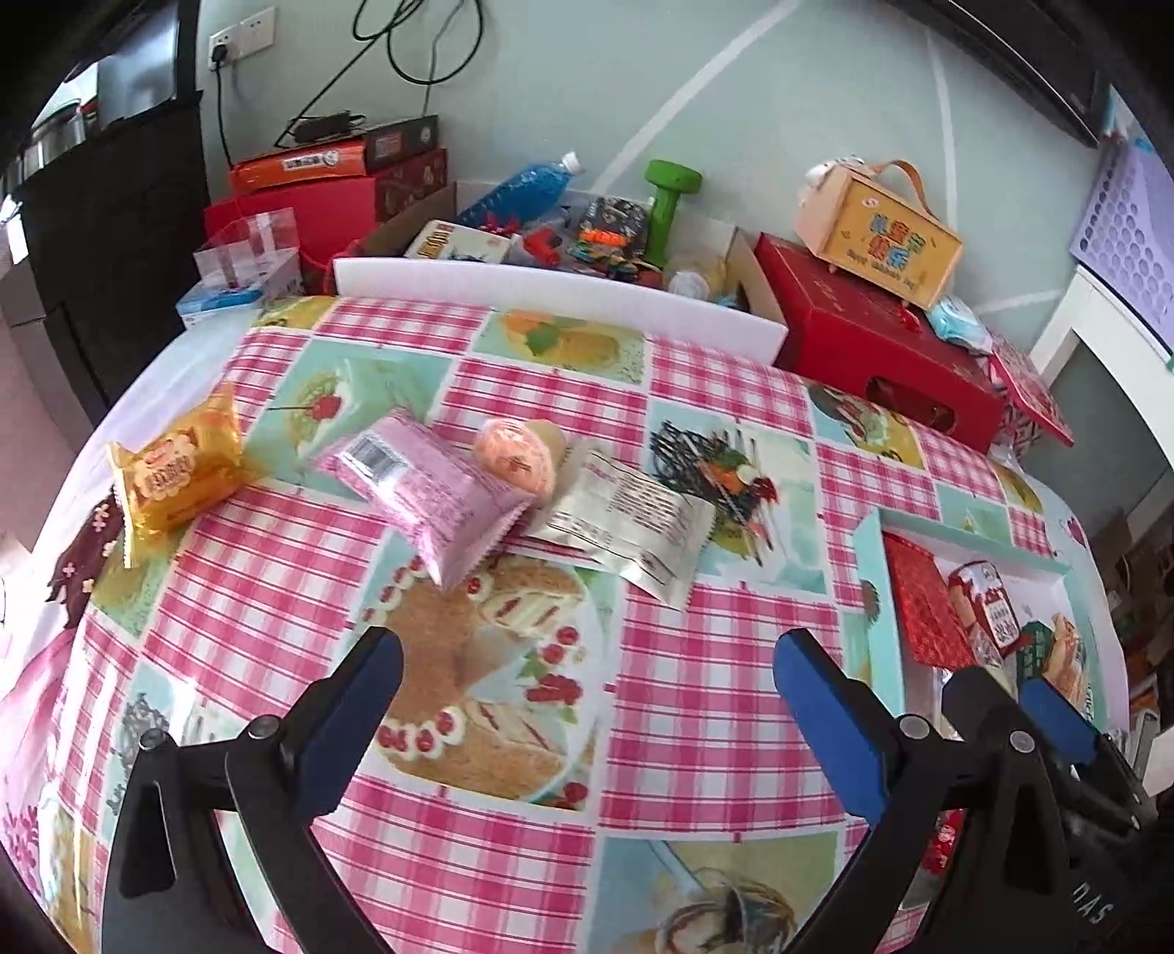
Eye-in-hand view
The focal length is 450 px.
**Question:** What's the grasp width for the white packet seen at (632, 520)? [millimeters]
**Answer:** Approximately 54 mm.

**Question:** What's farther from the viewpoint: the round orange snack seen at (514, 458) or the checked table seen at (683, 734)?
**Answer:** I'd go with the round orange snack.

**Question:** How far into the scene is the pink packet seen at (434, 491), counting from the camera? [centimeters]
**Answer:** Approximately 19.2 cm.

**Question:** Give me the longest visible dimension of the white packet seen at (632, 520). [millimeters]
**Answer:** I'd put the white packet seen at (632, 520) at 77 mm.

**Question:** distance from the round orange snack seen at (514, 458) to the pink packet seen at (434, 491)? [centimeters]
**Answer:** Straight line: 4.4 cm.

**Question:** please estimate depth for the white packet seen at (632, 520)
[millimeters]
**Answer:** Looks like 216 mm.

